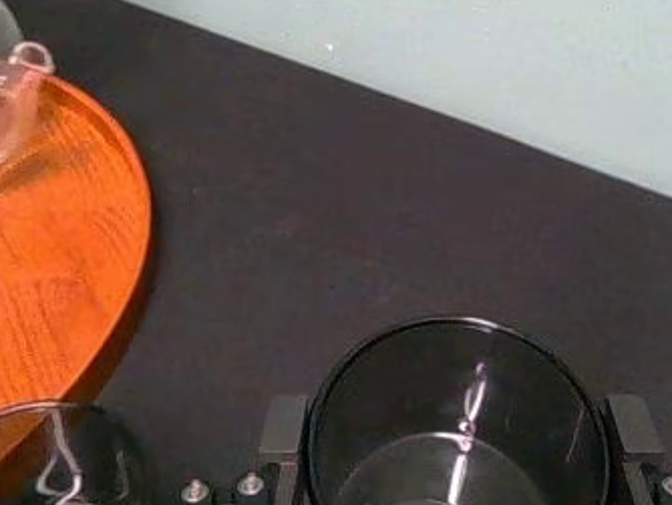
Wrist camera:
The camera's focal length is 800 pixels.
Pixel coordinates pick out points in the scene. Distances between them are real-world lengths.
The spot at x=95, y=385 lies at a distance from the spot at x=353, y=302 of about 4.4 inches.
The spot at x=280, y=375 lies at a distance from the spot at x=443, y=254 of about 4.1 inches.
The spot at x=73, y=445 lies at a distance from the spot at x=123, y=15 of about 14.8 inches.
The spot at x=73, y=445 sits 10.2 inches from the camera.
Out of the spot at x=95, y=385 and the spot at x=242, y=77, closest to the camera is the spot at x=95, y=385.
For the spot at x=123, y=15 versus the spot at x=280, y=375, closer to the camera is the spot at x=280, y=375.
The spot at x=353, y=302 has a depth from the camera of 14.2 inches.
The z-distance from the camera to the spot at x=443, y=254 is 15.2 inches.
